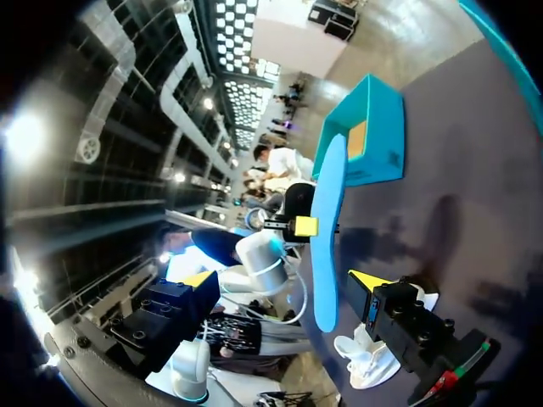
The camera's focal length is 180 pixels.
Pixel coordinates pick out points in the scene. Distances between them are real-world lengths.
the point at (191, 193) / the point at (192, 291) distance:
7.8 meters
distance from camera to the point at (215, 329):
1.3 meters
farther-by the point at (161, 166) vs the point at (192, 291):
4.8 meters
